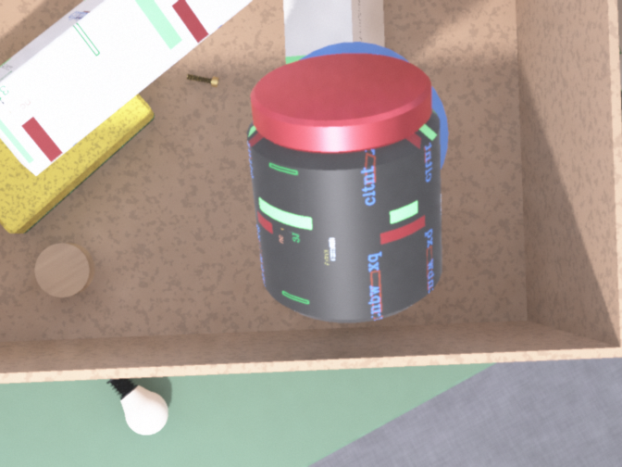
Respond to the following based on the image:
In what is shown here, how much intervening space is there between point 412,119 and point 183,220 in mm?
250

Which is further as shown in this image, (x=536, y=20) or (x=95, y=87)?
(x=536, y=20)

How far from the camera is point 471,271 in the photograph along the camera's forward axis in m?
0.69

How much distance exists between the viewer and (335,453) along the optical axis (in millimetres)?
1587

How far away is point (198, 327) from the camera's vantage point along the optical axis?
26.54 inches

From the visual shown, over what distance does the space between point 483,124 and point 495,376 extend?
0.97 metres

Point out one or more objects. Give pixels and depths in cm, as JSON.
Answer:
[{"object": "cylinder", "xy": [64, 270], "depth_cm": 64.3}, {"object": "jar", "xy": [346, 185], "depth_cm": 45.5}, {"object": "bulb", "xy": [141, 406], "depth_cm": 65.0}]

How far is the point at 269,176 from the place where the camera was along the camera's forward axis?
0.47m

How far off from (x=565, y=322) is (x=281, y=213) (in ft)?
0.69

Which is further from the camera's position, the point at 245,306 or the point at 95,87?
the point at 245,306

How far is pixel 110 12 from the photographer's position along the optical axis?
1.719 feet

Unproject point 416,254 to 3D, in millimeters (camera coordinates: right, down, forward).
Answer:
(47, 9, 486)

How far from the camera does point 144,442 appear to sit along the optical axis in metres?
0.68

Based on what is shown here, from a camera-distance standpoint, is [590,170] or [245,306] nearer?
[590,170]

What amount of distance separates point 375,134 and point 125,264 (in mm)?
269

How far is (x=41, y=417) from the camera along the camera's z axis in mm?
670

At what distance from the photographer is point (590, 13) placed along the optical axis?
1.796ft

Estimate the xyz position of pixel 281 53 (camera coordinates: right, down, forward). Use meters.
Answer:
(-0.018, -0.112, 0.678)
